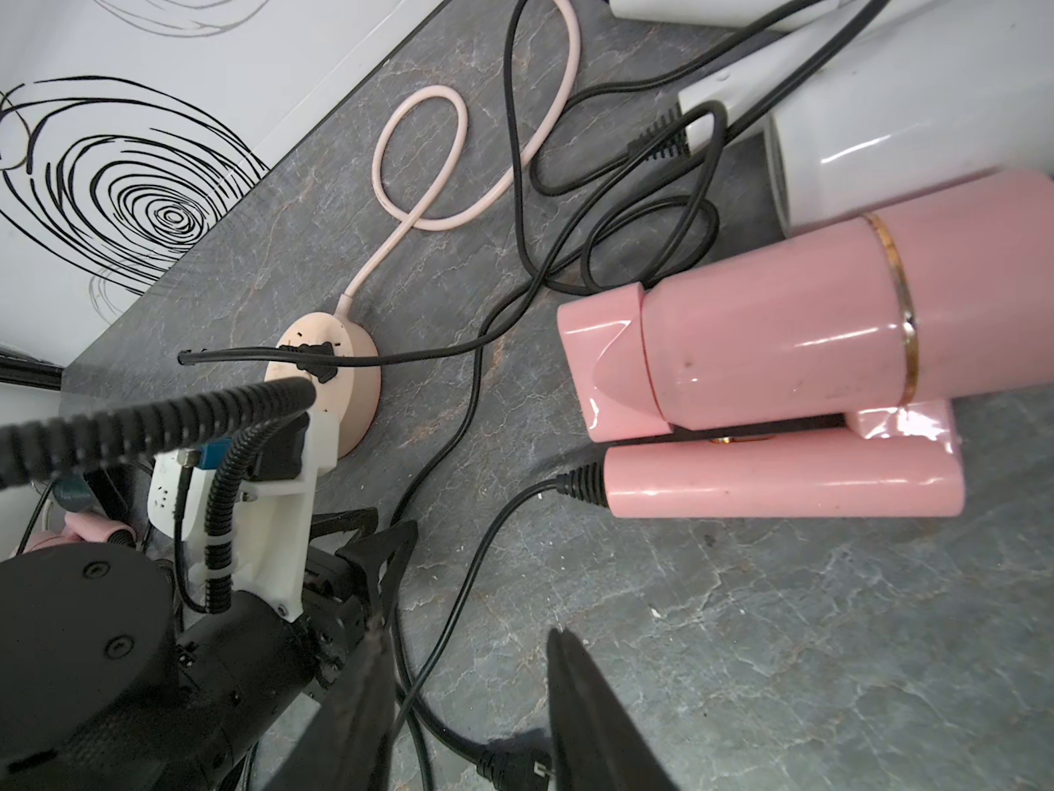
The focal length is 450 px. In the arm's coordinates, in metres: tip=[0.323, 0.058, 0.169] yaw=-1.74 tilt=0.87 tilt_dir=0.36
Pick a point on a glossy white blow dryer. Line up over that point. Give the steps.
Glossy white blow dryer: pixel (950, 117)
Going straight down, the gripper lands at: (635, 579)
Offset right in the image ≈ 0.126 m
Offset up in the image ≈ 0.145 m
Image right, in the arm's axes = (cos(yaw), sin(yaw)) = (cos(-1.74), sin(-1.74)) = (-0.168, -0.986)
Image up, in the arm's axes = (-sin(yaw), cos(yaw)) = (0.986, -0.168)
Move = offset right × image right + offset up × image up = 0.126 × (-0.168, -0.986) + 0.145 × (0.986, -0.168) = (0.122, -0.149) m
New position = tip + move = (0.323, 0.058) + (0.122, -0.149) = (0.445, -0.091) m
Length of the move = √(0.122² + (-0.149)²) = 0.193 m
Lined up already (within 0.02 m)? 0.193 ≥ 0.02, so no
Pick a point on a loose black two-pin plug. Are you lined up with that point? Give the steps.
Loose black two-pin plug: pixel (511, 763)
Going straight down, the gripper lands at: (635, 579)
Offset right in the image ≈ -0.068 m
Offset up in the image ≈ -0.089 m
Image right, in the arm's axes = (cos(yaw), sin(yaw)) = (cos(-1.74), sin(-1.74)) = (-0.168, -0.986)
Image up, in the arm's axes = (-sin(yaw), cos(yaw)) = (0.986, -0.168)
Move = offset right × image right + offset up × image up = -0.068 × (-0.168, -0.986) + (-0.089) × (0.986, -0.168) = (-0.076, 0.082) m
New position = tip + move = (0.323, 0.058) + (-0.076, 0.082) = (0.247, 0.140) m
Length of the move = √((-0.076)² + 0.082²) = 0.112 m
Lined up (within 0.02 m)? 0.112 ≥ 0.02, so no
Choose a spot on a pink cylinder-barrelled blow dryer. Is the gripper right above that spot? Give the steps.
Pink cylinder-barrelled blow dryer: pixel (812, 319)
Going straight down, the gripper lands at: (635, 579)
Offset right in the image ≈ 0.081 m
Offset up in the image ≈ 0.089 m
Image right, in the arm's axes = (cos(yaw), sin(yaw)) = (cos(-1.74), sin(-1.74)) = (-0.168, -0.986)
Image up, in the arm's axes = (-sin(yaw), cos(yaw)) = (0.986, -0.168)
Move = offset right × image right + offset up × image up = 0.081 × (-0.168, -0.986) + 0.089 × (0.986, -0.168) = (0.074, -0.095) m
New position = tip + move = (0.323, 0.058) + (0.074, -0.095) = (0.397, -0.037) m
Length of the move = √(0.074² + (-0.095)²) = 0.120 m
Lined up (within 0.02 m)? 0.120 ≥ 0.02, so no
